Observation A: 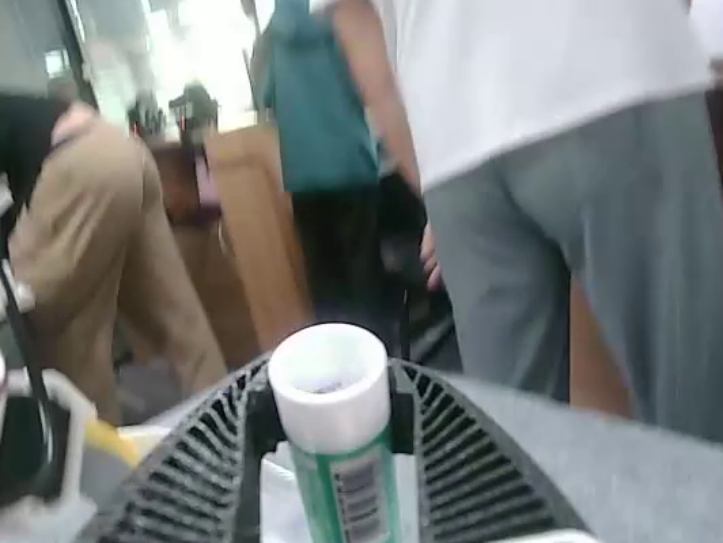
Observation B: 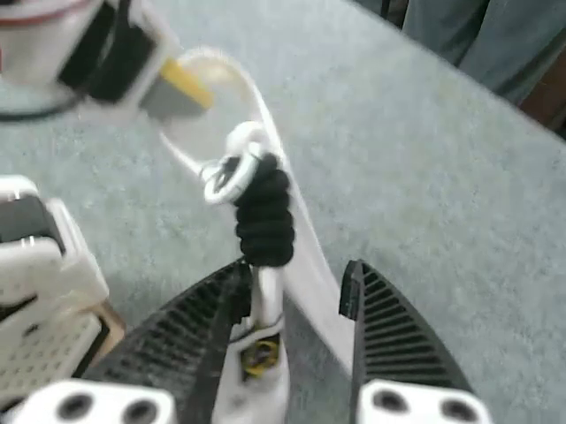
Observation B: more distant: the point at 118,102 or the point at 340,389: The point at 340,389
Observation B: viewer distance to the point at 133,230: 362mm
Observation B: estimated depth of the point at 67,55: 147mm
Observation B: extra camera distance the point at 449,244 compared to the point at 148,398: 309mm
